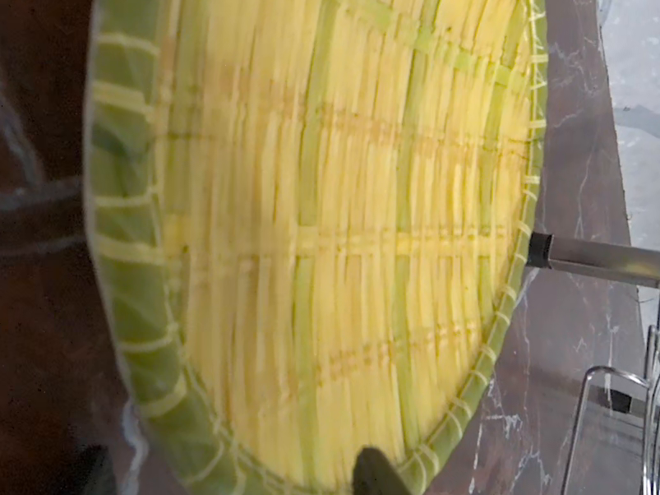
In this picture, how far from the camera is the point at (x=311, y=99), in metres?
Approx. 0.123 metres
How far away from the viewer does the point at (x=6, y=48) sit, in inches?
Approx. 2.9 inches
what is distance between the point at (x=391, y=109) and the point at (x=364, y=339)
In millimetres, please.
Approx. 58 millimetres
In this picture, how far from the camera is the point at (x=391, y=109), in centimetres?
Approx. 15.4 centimetres
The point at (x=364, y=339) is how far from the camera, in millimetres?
Approx. 151 millimetres
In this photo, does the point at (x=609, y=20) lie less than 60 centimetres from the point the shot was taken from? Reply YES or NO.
YES
